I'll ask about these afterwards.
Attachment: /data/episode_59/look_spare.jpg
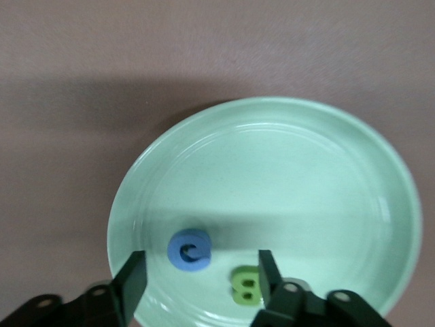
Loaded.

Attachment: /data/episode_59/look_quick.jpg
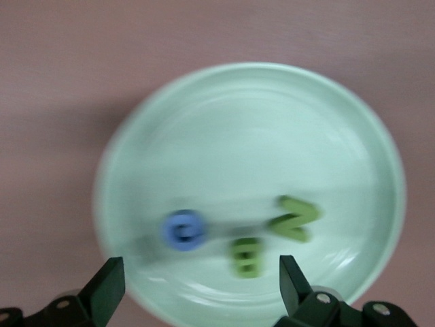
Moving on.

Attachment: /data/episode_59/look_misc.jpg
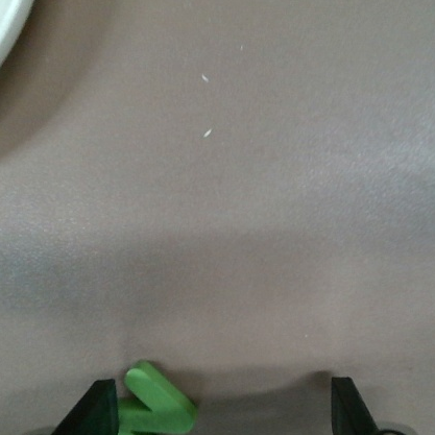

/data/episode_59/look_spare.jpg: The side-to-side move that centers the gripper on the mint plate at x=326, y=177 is 8.3 centimetres to the right.
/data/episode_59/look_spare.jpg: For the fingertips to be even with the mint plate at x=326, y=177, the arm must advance 1.8 centimetres.
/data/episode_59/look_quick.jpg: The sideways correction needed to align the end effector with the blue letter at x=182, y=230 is 1.6 centimetres to the left.
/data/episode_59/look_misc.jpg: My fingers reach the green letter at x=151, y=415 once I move 2.7 centimetres to the left, 0.5 centimetres down and 1.2 centimetres back.
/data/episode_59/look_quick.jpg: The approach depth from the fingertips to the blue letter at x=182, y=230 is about 3.3 centimetres.
